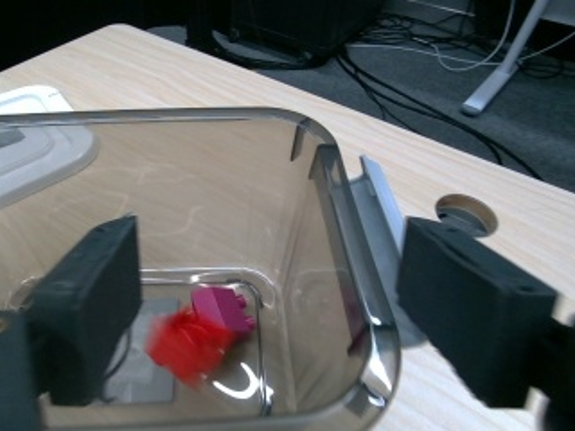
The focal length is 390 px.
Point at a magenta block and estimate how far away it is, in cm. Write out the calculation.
Position in the image: (225, 311)
Edge pixels: (194, 291), (253, 321)
Apparent span = sqrt((253 - 194)^2 + (321 - 291)^2) = 66 px
Real span: about 4.3 cm
Distance from the camera = focal length * real span / apparent span = 390 * 4.3 / 66 = 25.4 cm
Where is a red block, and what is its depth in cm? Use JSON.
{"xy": [187, 345], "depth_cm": 22.4}
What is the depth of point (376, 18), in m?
2.04
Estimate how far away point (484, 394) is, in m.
0.07
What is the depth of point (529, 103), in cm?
155.0
